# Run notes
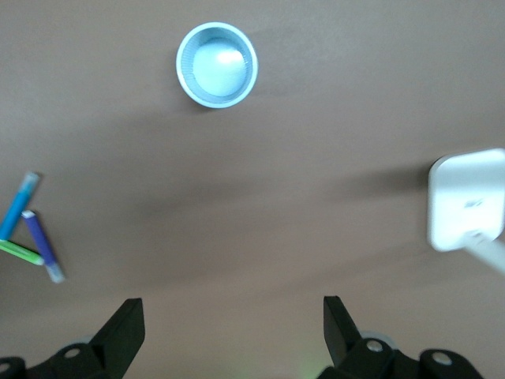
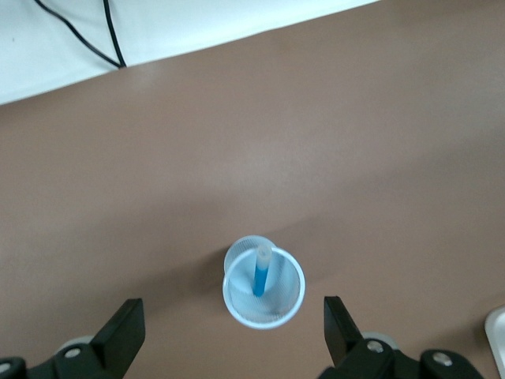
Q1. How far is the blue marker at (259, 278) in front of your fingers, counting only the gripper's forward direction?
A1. About 19.6 cm

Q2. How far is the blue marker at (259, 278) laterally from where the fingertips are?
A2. Right 1.8 cm

